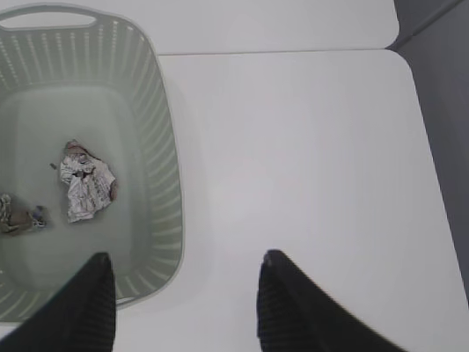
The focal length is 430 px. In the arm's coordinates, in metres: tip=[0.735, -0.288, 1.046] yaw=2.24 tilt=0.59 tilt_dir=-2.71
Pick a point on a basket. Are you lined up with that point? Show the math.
Basket: pixel (20, 91)
Going straight down, the gripper lands at: (132, 244)
Offset right in the image ~ -0.099 m
Offset up in the image ~ 0.134 m
Image right, in the arm's axes = (cos(yaw), sin(yaw)) = (cos(2.24), sin(2.24)) = (-0.620, 0.784)
Image up, in the arm's axes = (-sin(yaw), cos(yaw)) = (-0.784, -0.620)
Move = offset right * image right + offset up * image up = -0.099 * (-0.620, 0.784) + 0.134 * (-0.784, -0.620) = (-0.044, -0.161) m
Goal = tip + move = (0.735, -0.288) + (-0.044, -0.161) = (0.691, -0.449) m
Length of the move = sqrt((-0.044)**2 + (-0.161)**2) = 0.167 m
Lined up (within 0.02 m)? 0.167 >= 0.02, so no
